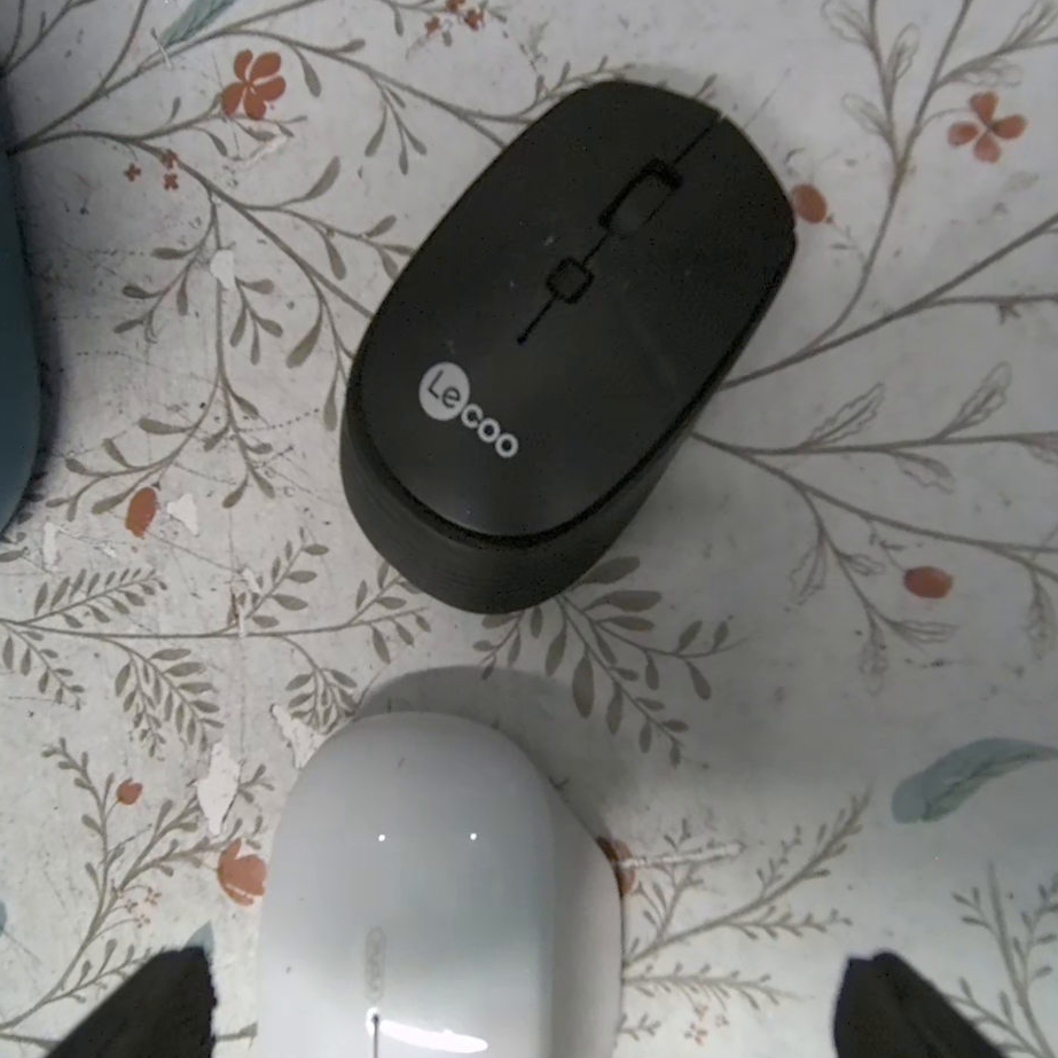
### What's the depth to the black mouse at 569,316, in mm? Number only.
130

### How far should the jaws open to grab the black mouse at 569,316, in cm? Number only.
5.6

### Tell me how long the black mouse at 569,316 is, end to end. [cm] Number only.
9.7

